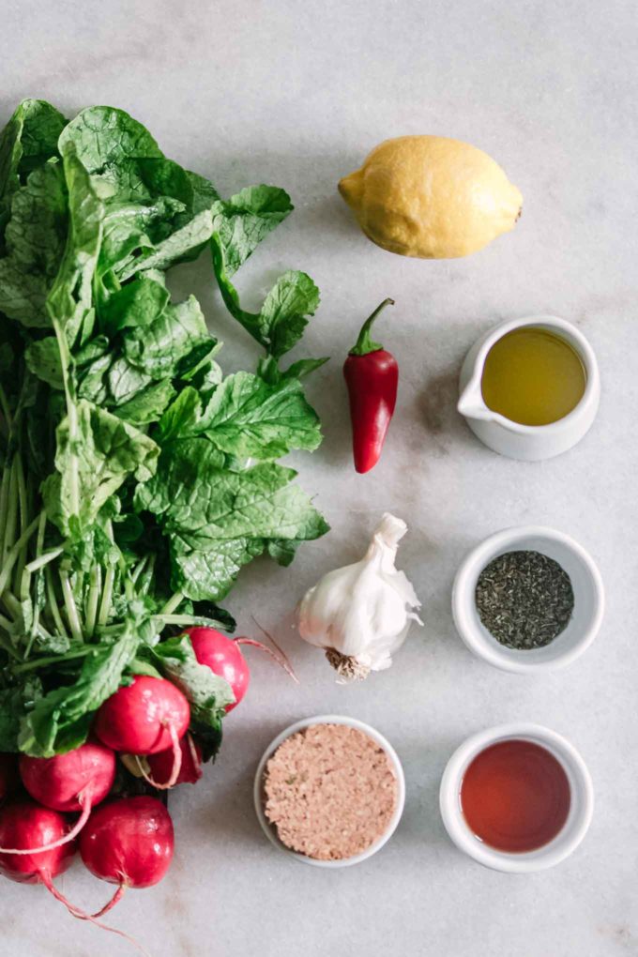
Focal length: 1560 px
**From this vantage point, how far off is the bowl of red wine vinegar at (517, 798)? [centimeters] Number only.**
78.0

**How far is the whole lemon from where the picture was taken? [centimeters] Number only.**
73.6

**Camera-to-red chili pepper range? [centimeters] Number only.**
77.9

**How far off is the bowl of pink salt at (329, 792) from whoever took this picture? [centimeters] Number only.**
77.2

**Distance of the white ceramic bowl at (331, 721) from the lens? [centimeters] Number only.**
78.1

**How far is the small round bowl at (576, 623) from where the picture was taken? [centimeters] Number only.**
76.8

